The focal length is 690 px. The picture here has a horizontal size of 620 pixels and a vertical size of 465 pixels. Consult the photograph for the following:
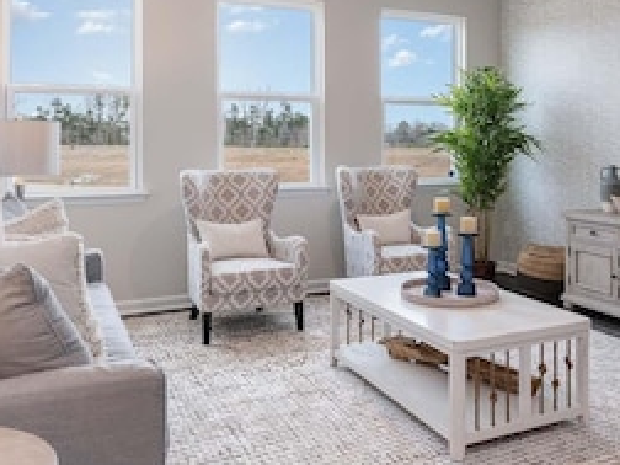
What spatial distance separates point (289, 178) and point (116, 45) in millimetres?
1434

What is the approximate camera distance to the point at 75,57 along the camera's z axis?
5042 mm

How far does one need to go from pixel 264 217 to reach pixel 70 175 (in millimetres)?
1277

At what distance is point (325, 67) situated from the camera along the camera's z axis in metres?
5.38

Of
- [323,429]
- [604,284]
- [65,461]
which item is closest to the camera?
[65,461]

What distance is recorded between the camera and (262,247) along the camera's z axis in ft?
15.4

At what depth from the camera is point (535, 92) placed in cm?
541

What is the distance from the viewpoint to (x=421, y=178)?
18.8ft

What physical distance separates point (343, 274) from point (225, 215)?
1116mm

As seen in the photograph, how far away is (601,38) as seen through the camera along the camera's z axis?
15.2 ft

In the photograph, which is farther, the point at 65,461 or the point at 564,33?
the point at 564,33

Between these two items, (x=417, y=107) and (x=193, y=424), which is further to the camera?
(x=417, y=107)

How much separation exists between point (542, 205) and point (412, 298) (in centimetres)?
281

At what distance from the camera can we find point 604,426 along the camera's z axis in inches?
99.8

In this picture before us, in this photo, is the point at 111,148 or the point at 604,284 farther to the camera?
the point at 111,148

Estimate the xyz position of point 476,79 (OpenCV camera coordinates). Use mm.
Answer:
(1290, -1190, 5241)

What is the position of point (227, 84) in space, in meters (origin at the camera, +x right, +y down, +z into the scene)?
(-0.54, -1.07, 5.27)

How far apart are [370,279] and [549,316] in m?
1.13

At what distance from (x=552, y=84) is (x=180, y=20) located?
2.75m

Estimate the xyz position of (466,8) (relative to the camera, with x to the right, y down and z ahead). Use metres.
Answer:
(1.32, -1.90, 5.69)

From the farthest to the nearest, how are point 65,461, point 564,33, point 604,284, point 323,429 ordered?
point 564,33 → point 604,284 → point 323,429 → point 65,461

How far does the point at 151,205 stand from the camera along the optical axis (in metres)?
5.13

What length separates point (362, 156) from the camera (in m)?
5.50
